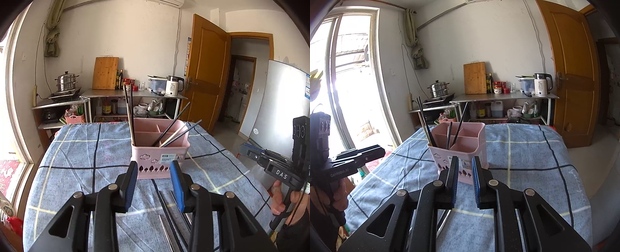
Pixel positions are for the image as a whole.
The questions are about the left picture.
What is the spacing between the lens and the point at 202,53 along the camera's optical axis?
1187mm

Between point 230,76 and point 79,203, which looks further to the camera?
point 230,76

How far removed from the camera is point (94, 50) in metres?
1.11

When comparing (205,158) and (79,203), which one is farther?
(205,158)

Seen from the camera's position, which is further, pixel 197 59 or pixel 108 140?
pixel 197 59

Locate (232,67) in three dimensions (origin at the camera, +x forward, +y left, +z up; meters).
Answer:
(2.334, -2.146, 1.784)

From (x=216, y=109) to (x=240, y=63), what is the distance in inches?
83.18

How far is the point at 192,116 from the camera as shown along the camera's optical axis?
1636mm

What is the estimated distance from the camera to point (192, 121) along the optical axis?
1.68 m

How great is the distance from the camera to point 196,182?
12.19 inches

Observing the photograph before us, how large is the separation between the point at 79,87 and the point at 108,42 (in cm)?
69.2

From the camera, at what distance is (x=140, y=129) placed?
1.091 ft

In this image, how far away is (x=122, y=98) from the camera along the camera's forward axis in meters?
1.43

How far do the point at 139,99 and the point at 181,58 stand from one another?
90.1 cm

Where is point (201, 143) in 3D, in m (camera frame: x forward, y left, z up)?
(0.503, -0.214, -0.043)

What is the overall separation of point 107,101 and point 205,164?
4.443 ft

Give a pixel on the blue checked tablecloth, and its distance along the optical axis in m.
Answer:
[78, 155], 0.339 m

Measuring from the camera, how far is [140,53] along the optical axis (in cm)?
131.5
